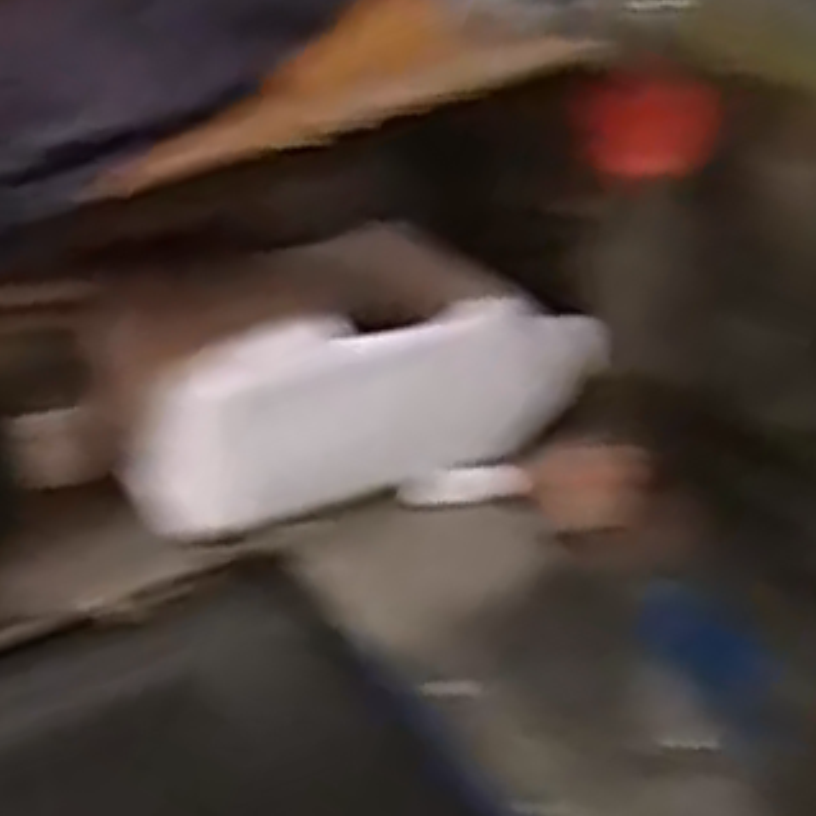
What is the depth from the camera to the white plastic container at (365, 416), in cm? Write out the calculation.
Opposite edges: (122, 470), (607, 331)
Real size across the line of sight ≈ 31.1 cm
Apparent size = √((607 - 122)² + (470 - 331)²) = 505 px
Focal length ≈ 1580 px
Distance from the camera = focal length × real size / apparent size = 1580 × 31.1 / 505 = 97.3 cm
